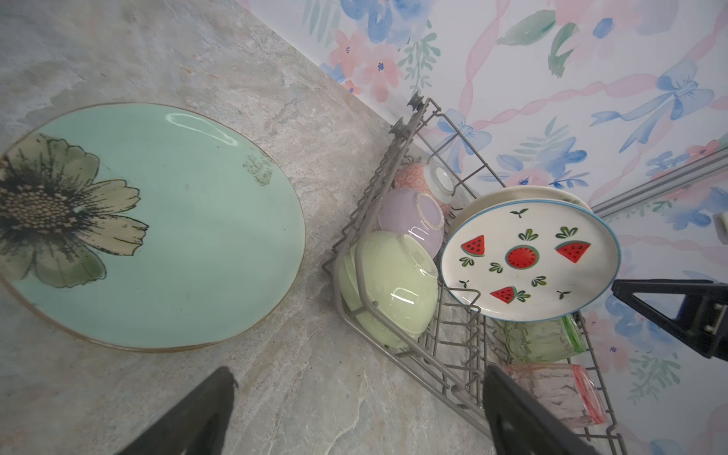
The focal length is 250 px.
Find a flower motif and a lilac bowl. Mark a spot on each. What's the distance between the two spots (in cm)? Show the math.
Flower motif: at (59, 211), depth ≈ 16.7 cm
Lilac bowl: at (410, 214), depth ≈ 30.8 cm
Offset in the image plane ≈ 26.0 cm
Depth offset = 30.8 - 16.7 = 14.1 cm
Total distance = sqrt(offset in the image plane^2 + depth offset^2) = sqrt(26.0^2 + 14.1^2) = 29.6 cm
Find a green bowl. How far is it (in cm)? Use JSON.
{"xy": [400, 270], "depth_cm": 22.2}
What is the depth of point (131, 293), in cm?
17.5
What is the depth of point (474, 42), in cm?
45.4
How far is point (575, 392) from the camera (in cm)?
32.0
